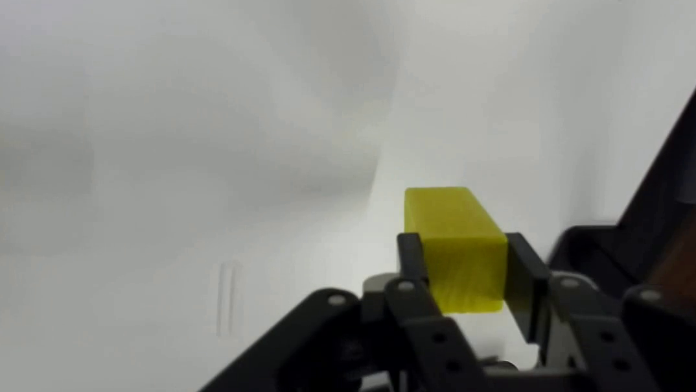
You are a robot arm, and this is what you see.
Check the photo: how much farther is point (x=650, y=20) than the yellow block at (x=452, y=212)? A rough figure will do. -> 7 cm
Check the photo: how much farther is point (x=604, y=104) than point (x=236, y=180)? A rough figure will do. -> 4 cm
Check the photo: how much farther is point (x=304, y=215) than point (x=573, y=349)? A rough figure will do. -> 15 cm
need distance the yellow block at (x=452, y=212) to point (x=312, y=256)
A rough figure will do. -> 11 cm
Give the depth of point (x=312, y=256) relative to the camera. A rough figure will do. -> 26 cm
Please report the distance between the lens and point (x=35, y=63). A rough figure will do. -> 17 cm
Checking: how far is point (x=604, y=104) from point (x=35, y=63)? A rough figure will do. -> 27 cm
